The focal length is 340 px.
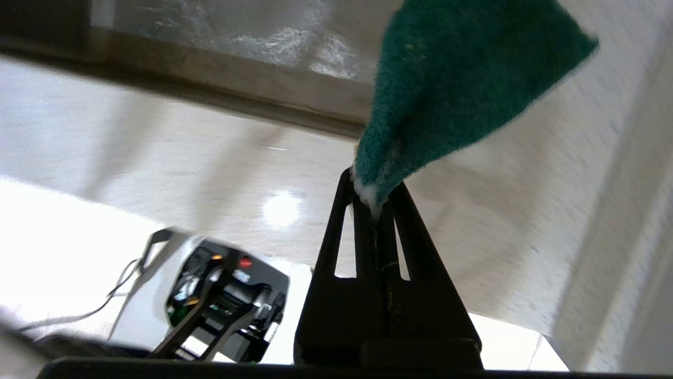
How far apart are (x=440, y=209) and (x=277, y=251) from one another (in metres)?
0.126

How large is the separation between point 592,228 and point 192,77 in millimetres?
482

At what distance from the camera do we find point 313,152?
9.69 inches

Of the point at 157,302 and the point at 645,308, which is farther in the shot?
the point at 157,302

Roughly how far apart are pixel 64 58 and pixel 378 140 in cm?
54.3

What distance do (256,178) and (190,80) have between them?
29.6 cm

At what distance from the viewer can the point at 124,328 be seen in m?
1.080

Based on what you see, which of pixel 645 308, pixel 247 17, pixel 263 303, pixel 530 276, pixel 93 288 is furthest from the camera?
pixel 93 288

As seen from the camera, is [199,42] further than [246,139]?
Yes

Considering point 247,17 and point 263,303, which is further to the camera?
point 263,303

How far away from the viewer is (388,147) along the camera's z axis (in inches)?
3.76

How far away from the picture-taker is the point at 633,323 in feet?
0.654

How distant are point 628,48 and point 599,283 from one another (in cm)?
14.8

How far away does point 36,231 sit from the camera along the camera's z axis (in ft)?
4.324

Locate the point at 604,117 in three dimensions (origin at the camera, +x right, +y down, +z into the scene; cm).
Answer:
(17.4, -4.7, 21.7)

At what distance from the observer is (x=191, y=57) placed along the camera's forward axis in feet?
1.531

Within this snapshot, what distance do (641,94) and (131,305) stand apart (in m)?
1.274

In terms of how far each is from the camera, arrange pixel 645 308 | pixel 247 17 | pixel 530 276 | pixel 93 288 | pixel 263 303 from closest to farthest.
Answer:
pixel 645 308
pixel 530 276
pixel 247 17
pixel 263 303
pixel 93 288

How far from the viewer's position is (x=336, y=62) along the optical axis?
1.443 feet

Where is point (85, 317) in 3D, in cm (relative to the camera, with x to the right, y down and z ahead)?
(-94.2, 47.4, 126.7)

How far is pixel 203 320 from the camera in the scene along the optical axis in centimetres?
95.4

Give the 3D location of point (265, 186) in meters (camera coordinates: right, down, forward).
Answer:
(-0.053, -0.003, 0.255)

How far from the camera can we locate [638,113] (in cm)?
21.1
